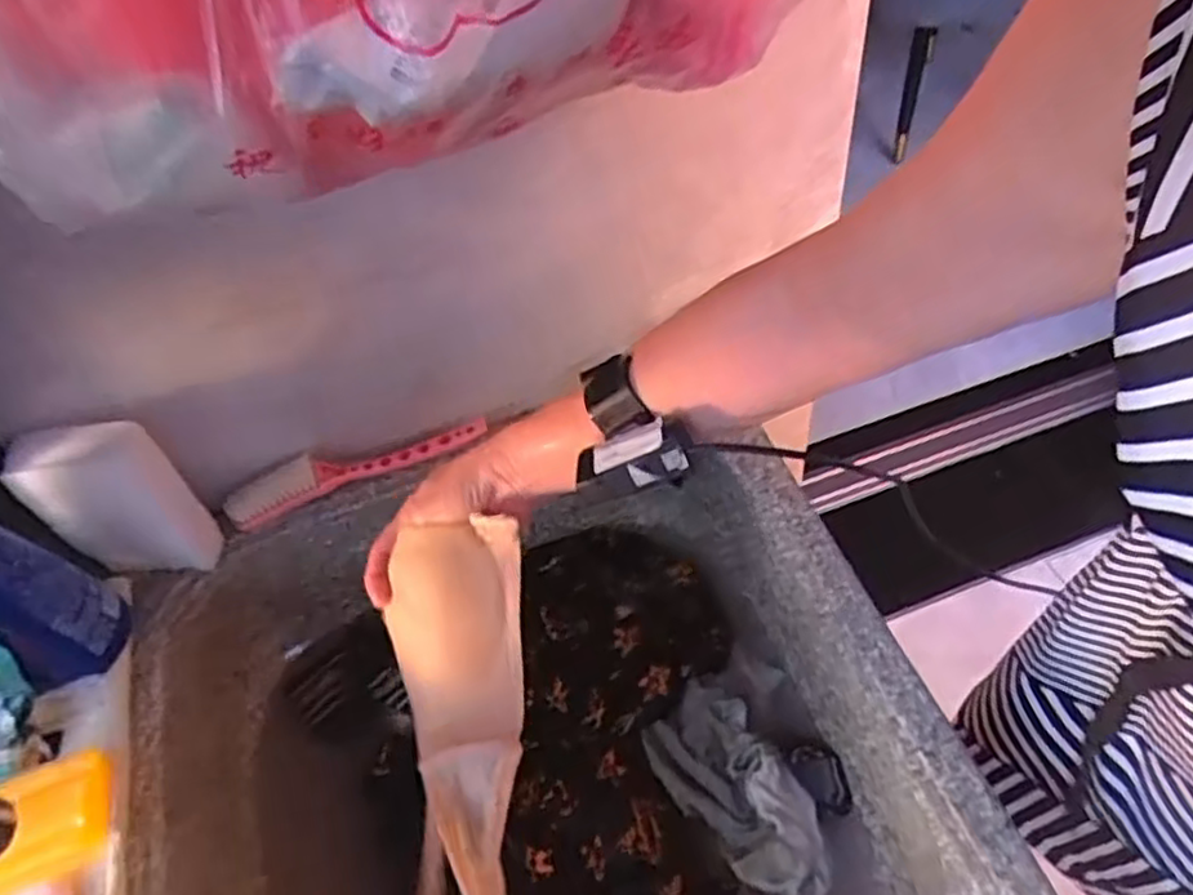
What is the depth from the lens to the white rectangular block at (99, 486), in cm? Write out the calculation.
Edge pixels: (54, 427), (197, 570)
Physical size across the view ≈ 15.1 cm
Size in the image = √((197 - 54)² + (570 - 427)²) = 202 px
Focal length ≈ 830 px
Depth = focal length × physical size / size in the image = 830 × 15.1 / 202 = 62.0 cm
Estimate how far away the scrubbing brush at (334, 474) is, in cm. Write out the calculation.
Edge pixels: (226, 518), (483, 418)
Physical size across the view ≈ 23.3 cm
Size in the image = √((483 - 226)² + (518 - 418)²) = 276 px
Depth = focal length × physical size / size in the image = 830 × 23.3 / 276 = 70.1 cm
